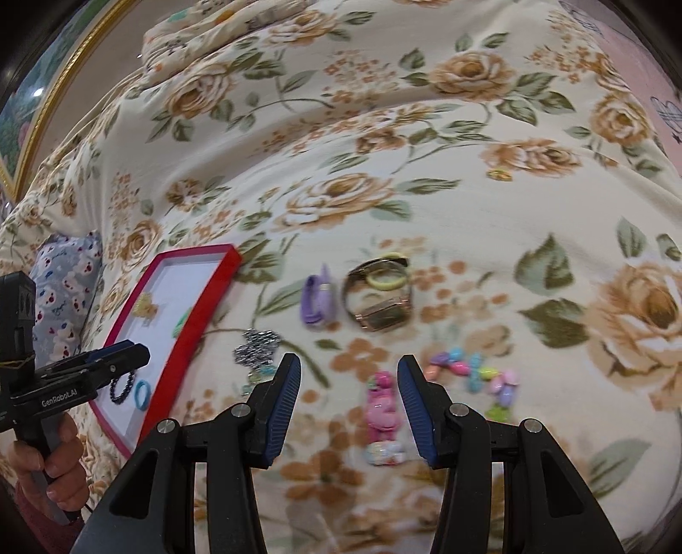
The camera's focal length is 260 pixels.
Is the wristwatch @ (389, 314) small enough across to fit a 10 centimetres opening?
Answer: Yes.
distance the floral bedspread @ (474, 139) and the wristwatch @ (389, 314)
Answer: 31.7 centimetres.
